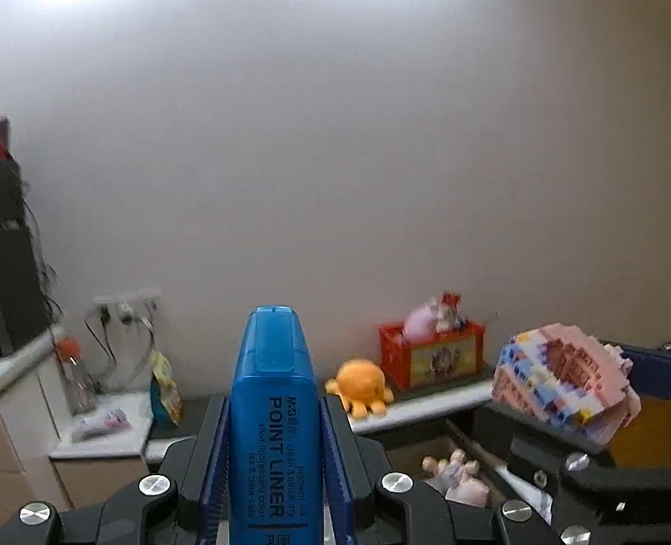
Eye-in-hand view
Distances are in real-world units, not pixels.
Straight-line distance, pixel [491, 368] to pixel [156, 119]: 1.40 meters.
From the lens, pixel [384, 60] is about 1.31 meters away.
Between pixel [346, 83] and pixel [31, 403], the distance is 1.41 meters.
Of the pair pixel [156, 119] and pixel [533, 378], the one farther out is pixel [156, 119].
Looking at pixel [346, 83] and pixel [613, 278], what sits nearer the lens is pixel [346, 83].
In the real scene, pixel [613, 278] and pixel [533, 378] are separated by 2.13 meters, point to point.
